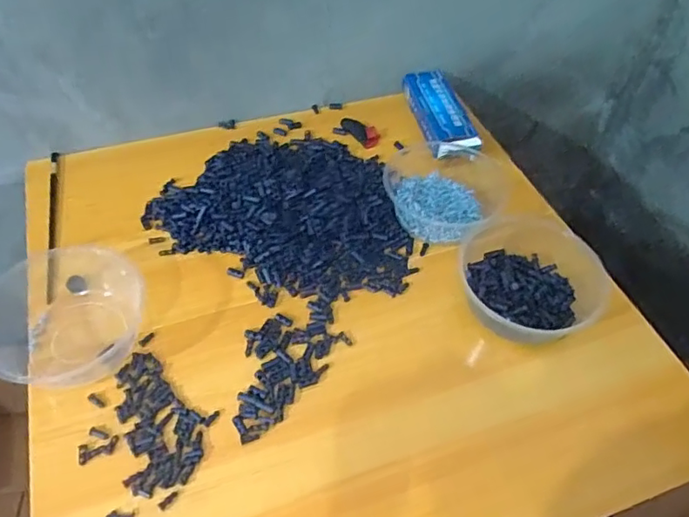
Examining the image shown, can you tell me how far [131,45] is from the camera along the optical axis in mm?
649

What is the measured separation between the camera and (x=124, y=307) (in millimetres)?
539

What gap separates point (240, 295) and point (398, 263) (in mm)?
172

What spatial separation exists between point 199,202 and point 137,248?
84 millimetres

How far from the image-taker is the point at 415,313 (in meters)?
0.569

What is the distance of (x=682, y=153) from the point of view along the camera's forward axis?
34.73 inches

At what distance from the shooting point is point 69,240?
1.993 ft

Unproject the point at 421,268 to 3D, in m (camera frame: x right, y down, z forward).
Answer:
(0.083, 0.010, 0.600)

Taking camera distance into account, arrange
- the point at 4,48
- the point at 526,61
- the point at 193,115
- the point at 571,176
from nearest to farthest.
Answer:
the point at 4,48
the point at 193,115
the point at 526,61
the point at 571,176

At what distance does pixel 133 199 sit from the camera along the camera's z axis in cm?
64.8

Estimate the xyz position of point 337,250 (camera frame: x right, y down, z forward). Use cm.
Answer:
(-0.8, -0.9, 60.4)

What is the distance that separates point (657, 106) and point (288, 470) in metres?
0.818

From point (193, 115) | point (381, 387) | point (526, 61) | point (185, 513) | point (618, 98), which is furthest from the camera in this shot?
point (618, 98)

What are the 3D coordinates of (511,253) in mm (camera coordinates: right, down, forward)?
(182, -6, 605)

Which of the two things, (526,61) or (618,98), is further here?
(618,98)

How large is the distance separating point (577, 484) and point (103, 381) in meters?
0.433

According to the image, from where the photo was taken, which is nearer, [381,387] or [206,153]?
[381,387]

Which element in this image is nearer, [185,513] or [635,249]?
[185,513]

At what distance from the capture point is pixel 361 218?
2.058 feet

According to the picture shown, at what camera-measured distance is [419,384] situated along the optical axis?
523mm

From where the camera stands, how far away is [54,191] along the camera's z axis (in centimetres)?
65.1

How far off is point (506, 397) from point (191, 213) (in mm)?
383

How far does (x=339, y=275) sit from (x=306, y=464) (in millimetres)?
198
